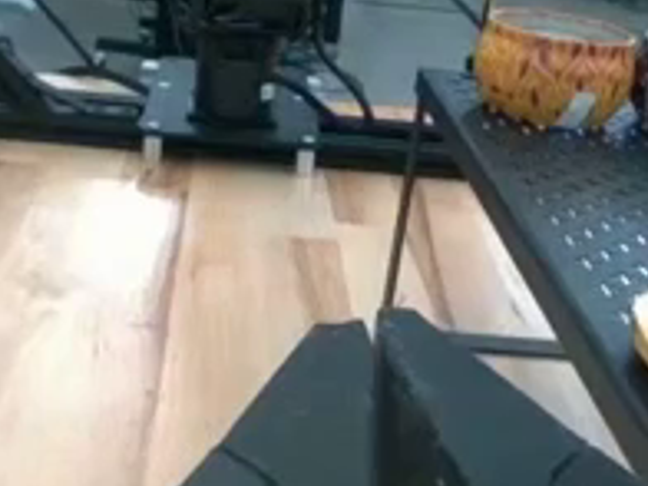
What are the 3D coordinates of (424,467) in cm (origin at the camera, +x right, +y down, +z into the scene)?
(0.8, 1.8, 8.6)

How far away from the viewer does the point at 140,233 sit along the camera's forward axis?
619 mm

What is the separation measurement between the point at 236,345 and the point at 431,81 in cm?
15.4

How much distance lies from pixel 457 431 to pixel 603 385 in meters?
0.17

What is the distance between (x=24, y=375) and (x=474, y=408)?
409mm

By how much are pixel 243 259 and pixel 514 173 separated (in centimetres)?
26.2

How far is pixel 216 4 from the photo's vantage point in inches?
27.62

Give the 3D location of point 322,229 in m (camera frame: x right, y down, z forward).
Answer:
(-0.002, -0.009, 0.655)

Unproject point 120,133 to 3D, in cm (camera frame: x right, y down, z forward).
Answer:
(-14.4, -7.7, 75.2)

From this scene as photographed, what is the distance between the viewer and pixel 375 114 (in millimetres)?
835

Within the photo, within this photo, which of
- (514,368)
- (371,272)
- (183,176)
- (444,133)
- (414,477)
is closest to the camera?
(414,477)

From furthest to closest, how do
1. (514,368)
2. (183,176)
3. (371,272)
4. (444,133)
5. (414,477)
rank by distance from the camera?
1. (183,176)
2. (371,272)
3. (514,368)
4. (444,133)
5. (414,477)

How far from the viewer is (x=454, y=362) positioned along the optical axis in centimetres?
9.0

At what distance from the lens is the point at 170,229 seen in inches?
24.75

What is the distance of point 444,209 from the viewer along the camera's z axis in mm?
708

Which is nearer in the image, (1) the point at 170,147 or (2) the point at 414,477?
(2) the point at 414,477

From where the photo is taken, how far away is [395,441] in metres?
0.09

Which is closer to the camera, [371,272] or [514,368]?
[514,368]

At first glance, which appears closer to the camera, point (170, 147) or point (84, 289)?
point (84, 289)

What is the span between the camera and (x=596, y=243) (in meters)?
0.31

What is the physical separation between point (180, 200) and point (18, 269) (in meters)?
0.14

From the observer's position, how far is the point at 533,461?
0.07m
